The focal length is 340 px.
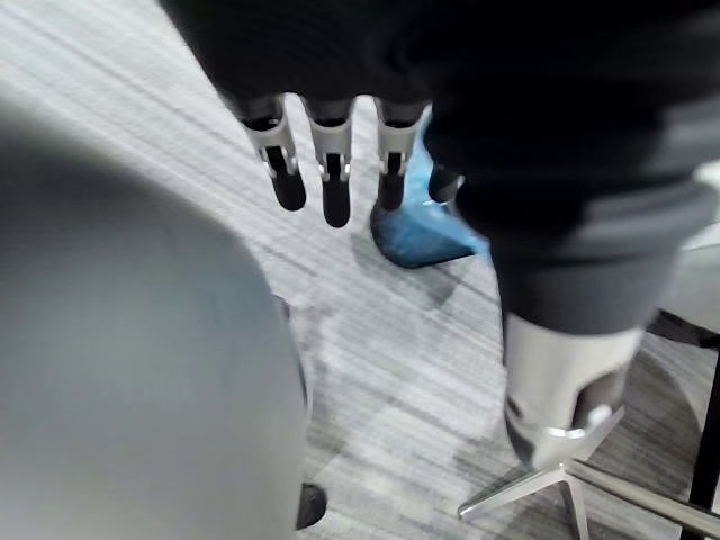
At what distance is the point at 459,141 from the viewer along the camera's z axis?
0.177ft

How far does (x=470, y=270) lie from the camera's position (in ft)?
2.297

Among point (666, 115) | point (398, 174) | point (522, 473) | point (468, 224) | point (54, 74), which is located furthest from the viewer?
point (522, 473)

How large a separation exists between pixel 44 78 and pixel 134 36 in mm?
145

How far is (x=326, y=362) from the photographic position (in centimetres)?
57.7

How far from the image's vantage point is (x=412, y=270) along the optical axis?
65.4 centimetres

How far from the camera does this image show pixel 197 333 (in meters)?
0.126

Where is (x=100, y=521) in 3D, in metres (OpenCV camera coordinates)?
(-0.093, 0.083, 0.116)

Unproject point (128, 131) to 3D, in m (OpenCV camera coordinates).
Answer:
(-0.368, -0.228, 0.518)

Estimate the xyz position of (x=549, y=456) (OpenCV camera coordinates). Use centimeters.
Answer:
(4.2, 4.1, 8.0)

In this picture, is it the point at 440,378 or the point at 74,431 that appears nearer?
the point at 74,431

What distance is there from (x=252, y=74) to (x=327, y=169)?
0.082m

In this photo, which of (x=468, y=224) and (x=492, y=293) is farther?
(x=492, y=293)

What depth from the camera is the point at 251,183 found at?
1.865 feet

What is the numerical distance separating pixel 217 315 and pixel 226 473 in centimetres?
6.1

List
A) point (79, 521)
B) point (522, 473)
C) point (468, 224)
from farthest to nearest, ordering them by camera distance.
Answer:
1. point (522, 473)
2. point (79, 521)
3. point (468, 224)

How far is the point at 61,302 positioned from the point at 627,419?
1016 mm

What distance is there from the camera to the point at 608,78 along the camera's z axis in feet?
0.131

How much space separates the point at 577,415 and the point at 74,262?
140mm

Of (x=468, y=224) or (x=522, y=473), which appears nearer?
(x=468, y=224)

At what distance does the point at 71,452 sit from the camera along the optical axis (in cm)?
11.4

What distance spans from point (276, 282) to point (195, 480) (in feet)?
1.463

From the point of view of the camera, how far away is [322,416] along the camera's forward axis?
22.22 inches
